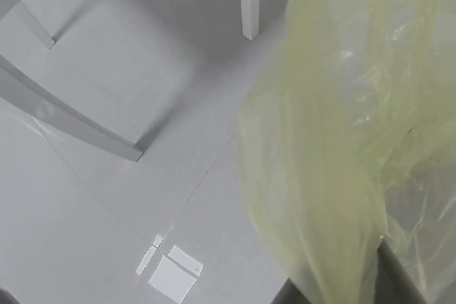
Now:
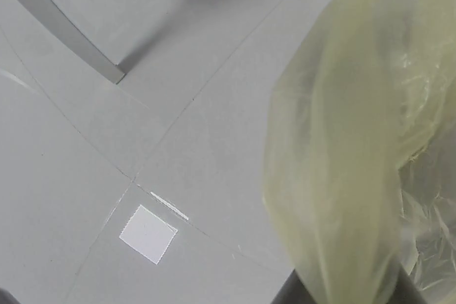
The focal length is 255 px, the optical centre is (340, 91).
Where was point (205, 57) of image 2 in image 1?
[215, 132]
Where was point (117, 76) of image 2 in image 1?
[135, 155]
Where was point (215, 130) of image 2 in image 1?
[229, 200]
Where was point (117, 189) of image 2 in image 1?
[144, 254]
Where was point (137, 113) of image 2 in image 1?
[158, 187]
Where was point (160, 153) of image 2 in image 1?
[180, 222]
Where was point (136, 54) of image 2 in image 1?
[152, 132]
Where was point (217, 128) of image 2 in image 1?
[231, 198]
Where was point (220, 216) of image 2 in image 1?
[238, 277]
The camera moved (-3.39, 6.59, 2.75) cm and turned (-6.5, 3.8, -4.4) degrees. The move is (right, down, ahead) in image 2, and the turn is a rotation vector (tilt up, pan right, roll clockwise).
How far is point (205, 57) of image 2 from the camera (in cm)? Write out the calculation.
In image 1: (215, 132)
Lens distortion: too large to triangulate
Depth by eye ≈ 40.3 cm
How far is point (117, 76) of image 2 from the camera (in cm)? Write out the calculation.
In image 1: (135, 155)
Lens distortion: too large to triangulate
Depth by eye ≈ 32.2 cm
